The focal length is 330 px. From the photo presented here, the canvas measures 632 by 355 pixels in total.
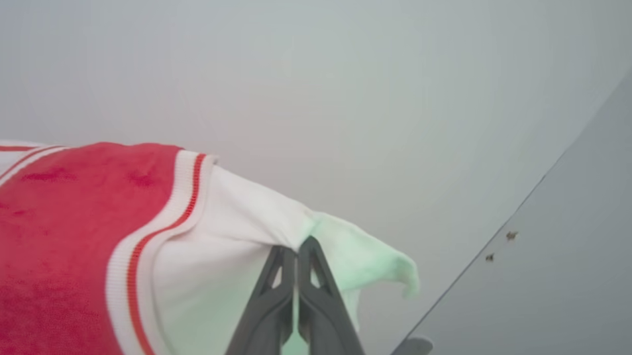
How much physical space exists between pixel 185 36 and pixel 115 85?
0.060 meters

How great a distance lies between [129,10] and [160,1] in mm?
19

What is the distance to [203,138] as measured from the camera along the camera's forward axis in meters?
0.227

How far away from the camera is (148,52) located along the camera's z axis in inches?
7.53

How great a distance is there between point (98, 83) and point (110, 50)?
0.087ft

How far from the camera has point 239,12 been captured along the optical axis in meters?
0.186

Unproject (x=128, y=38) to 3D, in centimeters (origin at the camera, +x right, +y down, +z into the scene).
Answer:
(-11.2, -8.3, 18.6)

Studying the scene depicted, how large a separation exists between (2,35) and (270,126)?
17.6cm

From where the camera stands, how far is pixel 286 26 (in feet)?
0.634

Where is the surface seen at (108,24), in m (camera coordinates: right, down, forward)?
(-0.121, -0.090, 0.181)

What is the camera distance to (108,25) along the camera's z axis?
0.594 feet

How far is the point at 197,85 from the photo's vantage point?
205 millimetres

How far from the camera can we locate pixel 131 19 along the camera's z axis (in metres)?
0.180

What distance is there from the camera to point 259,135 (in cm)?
23.2

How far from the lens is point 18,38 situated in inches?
7.19

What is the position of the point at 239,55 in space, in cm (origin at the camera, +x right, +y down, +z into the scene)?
(-4.7, -7.4, 19.6)

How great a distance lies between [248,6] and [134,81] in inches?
3.43

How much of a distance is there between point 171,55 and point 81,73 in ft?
0.205
